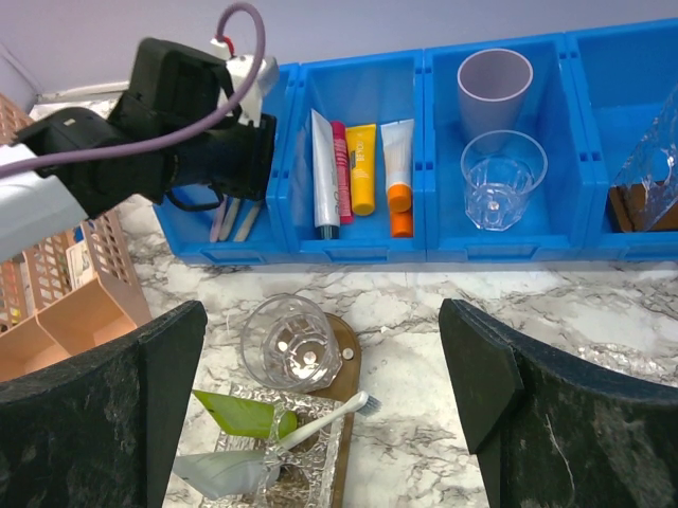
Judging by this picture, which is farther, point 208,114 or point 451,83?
point 451,83

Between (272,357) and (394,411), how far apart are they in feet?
0.455

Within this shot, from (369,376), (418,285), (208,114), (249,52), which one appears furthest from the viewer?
(249,52)

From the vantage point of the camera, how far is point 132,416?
3.74 inches

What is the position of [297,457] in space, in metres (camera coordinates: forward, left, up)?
(0.333, 0.035, -0.162)

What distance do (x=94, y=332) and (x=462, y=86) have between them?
0.545 m

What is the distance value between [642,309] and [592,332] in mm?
56

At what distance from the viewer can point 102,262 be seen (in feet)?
1.705

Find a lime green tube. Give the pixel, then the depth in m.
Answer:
(248,413), 0.325 m

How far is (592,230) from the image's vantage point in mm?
393

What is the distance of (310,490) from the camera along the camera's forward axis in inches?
12.63

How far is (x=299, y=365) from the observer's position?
438 mm

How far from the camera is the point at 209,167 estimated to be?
403 millimetres

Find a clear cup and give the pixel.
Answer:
(503,177)

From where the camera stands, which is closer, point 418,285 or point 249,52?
point 418,285

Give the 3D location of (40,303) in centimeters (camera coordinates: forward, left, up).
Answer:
(48.8, 35.6, -5.6)

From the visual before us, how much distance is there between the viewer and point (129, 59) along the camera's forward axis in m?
0.732

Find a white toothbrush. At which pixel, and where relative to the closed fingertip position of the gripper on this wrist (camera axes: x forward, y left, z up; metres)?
(328,417), offset (0.164, 0.002, -0.103)

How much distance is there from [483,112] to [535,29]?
230mm

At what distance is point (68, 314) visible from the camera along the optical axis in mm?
493

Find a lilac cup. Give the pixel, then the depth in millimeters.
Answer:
(495,80), 483 millimeters
